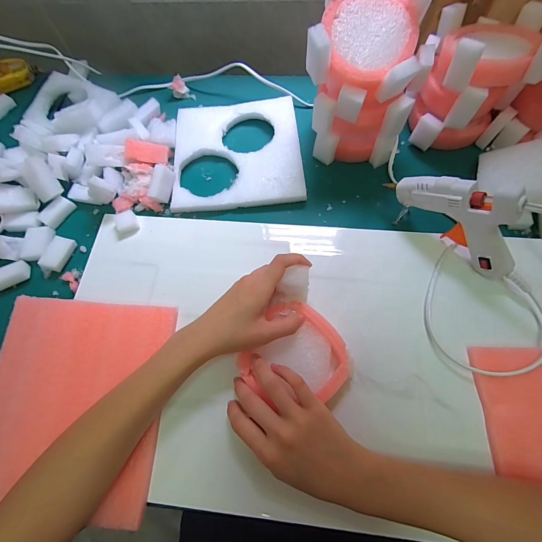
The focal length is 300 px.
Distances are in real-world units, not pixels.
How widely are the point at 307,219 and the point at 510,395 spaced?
0.275 metres

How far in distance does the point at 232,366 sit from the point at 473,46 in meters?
0.419

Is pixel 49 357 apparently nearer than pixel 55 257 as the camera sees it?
Yes

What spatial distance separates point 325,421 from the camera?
9.82 inches

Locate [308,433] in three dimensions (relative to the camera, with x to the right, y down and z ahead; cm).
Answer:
(3.1, 13.3, 24.2)

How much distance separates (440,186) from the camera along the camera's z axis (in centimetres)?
29.9

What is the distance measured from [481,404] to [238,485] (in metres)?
0.240

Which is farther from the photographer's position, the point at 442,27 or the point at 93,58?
the point at 93,58

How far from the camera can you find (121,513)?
0.844ft

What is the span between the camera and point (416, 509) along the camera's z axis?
0.227 metres

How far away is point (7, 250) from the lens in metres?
0.371

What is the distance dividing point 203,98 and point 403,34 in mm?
307

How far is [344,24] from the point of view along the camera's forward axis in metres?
0.303

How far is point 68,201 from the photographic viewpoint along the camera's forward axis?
1.316 ft

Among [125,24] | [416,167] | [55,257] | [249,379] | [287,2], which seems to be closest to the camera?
[249,379]

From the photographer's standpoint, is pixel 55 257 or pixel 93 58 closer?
pixel 55 257

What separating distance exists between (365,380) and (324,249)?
150mm

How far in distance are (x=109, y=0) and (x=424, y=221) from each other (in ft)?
2.168

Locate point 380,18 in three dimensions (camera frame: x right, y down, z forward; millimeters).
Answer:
(112, -257, 303)

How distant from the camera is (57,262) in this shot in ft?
1.196

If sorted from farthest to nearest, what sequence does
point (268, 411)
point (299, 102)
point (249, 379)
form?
point (299, 102), point (249, 379), point (268, 411)

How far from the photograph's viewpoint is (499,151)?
365mm

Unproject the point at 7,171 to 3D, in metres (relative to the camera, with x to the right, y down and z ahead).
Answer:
(-0.333, -0.126, 0.376)
